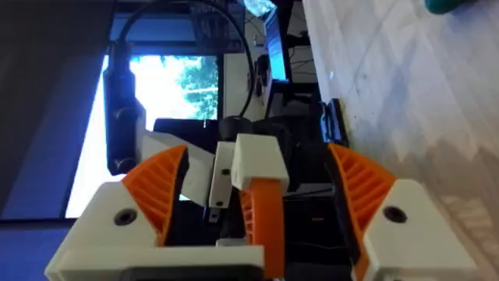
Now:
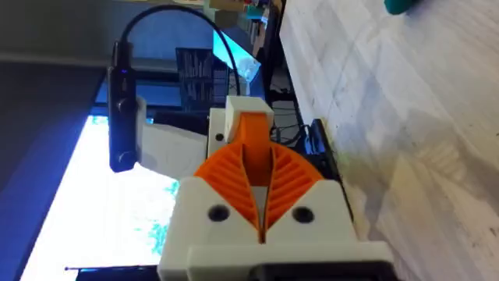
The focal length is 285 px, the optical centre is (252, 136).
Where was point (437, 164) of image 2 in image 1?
[461, 212]
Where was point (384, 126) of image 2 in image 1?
[408, 142]
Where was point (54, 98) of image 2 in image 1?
[69, 38]
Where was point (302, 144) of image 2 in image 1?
[318, 121]
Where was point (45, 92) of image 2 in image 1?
[59, 31]
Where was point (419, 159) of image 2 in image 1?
[443, 197]
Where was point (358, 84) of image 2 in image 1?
[382, 78]
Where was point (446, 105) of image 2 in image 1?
[484, 153]
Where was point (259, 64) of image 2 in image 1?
[275, 7]
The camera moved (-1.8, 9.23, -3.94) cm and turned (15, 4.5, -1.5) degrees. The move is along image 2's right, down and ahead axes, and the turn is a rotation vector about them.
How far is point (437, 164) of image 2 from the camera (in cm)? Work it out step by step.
Same point in image 1: (461, 212)
Lens distortion: small
Corrected for the turn = (461, 212) rotated by (-15, -4.5, 1.5) degrees = (446, 299)
Disparity in y = 299 - 164 = 135 px
Pixels from centre = 299 - 136 = 163 px
Depth = (focal length * move down - pixels from centre * move ahead) / disparity = (285 * 9.23 - 163 * (-3.94)) / 135 = (2630.55 - (-642.22)) / 135 = 3272.77 / 135 = 24.2 cm
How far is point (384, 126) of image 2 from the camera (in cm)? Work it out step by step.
Same point in image 1: (408, 142)
Lens distortion: small
Corrected for the turn = (408, 142) rotated by (-15, -4.5, 1.5) degrees = (385, 221)
Disparity in y = 221 - 126 = 95 px
Pixels from centre = 221 - 136 = 85 px
Depth = (focal length * move down - pixels from centre * move ahead) / disparity = (285 * 9.23 - 85 * (-3.94)) / 95 = (2630.55 - (-334.9)) / 95 = 2965.45 / 95 = 31.2 cm
